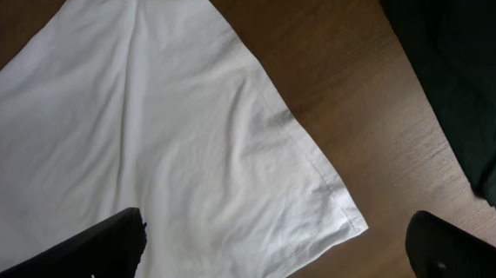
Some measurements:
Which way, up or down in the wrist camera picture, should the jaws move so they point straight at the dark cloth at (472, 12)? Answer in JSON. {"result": "up"}
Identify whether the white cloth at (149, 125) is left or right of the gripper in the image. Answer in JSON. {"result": "left"}
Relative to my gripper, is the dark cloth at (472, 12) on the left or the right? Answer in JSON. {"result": "right"}
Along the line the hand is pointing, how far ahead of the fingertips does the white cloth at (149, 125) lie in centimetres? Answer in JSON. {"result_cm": 25.0}
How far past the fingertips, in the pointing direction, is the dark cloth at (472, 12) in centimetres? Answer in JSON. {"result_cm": 27.4}
